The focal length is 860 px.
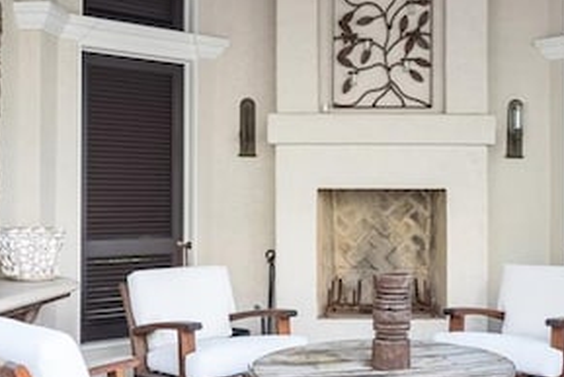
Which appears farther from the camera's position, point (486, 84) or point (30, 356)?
point (486, 84)

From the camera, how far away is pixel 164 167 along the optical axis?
20.7 ft

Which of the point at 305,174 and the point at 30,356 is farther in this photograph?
the point at 305,174

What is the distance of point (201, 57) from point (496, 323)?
2831 millimetres

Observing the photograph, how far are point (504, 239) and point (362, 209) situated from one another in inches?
42.2

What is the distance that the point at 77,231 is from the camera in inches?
231

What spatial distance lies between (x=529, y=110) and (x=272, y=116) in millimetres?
1883

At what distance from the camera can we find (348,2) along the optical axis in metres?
6.10

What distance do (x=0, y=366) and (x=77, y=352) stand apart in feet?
0.82

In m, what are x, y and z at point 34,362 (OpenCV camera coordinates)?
(-0.78, 0.55, 2.88)

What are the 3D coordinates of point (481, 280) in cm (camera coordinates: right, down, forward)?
(137, 63, 583)

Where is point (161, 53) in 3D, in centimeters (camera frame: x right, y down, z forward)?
(-85, -96, 619)

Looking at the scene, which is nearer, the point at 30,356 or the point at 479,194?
the point at 30,356

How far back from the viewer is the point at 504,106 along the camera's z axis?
20.2 ft

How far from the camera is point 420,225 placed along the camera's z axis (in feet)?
20.7

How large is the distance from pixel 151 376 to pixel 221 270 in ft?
2.85

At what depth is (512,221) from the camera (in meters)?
6.15

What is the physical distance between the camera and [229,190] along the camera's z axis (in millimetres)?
6428

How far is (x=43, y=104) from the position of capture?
5583 mm

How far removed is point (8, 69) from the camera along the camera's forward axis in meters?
5.42

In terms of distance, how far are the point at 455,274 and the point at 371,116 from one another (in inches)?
48.9
